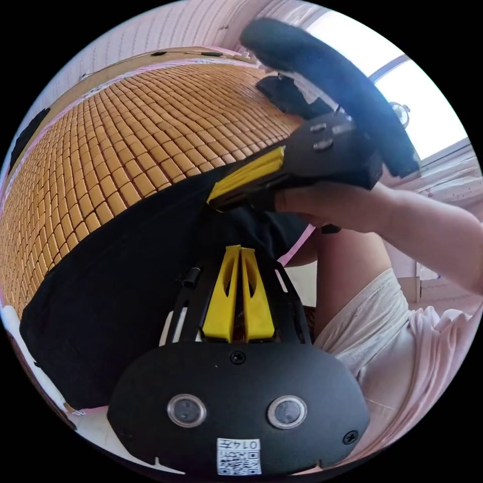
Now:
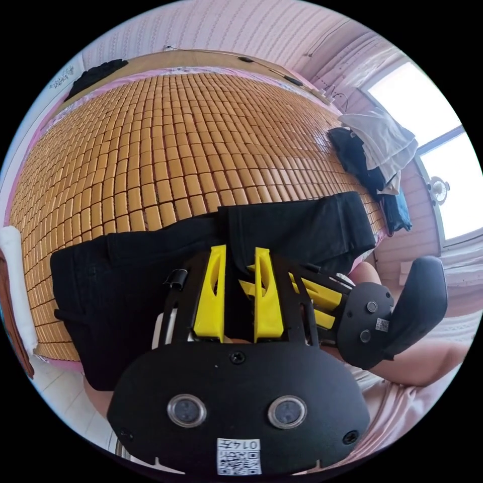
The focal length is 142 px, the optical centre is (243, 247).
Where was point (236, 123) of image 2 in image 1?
[145, 111]
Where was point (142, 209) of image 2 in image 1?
[75, 230]
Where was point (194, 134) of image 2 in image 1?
[106, 140]
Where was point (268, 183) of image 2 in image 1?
[188, 149]
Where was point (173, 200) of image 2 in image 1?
[96, 209]
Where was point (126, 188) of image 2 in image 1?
[60, 218]
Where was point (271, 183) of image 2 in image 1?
[191, 148]
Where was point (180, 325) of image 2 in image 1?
on the gripper
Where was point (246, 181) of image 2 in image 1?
[162, 157]
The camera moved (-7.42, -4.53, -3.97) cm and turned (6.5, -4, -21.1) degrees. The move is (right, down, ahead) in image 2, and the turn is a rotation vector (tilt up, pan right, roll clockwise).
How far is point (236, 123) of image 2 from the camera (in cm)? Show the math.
Same point in image 1: (145, 111)
Lens distortion: too large to triangulate
Depth by eye ≈ 29.0 cm
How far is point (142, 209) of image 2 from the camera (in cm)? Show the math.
Same point in image 1: (75, 230)
Lens distortion: too large to triangulate
Depth by eye ≈ 19.4 cm
